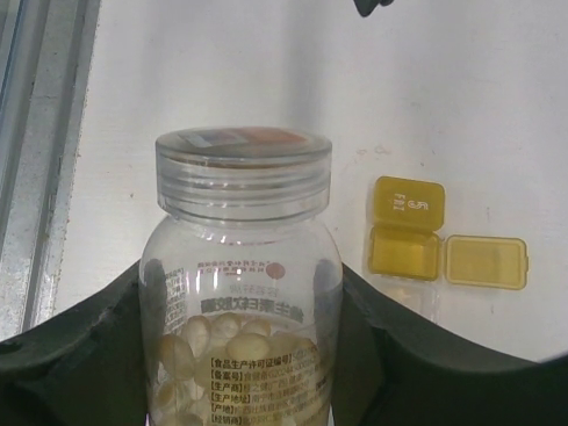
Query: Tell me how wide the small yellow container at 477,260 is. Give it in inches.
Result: roughly 1.1 inches
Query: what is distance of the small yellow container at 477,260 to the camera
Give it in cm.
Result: roughly 25.0 centimetres
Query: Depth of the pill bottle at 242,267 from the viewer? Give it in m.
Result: roughly 0.093 metres
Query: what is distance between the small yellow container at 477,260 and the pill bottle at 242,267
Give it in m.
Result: roughly 0.205 metres
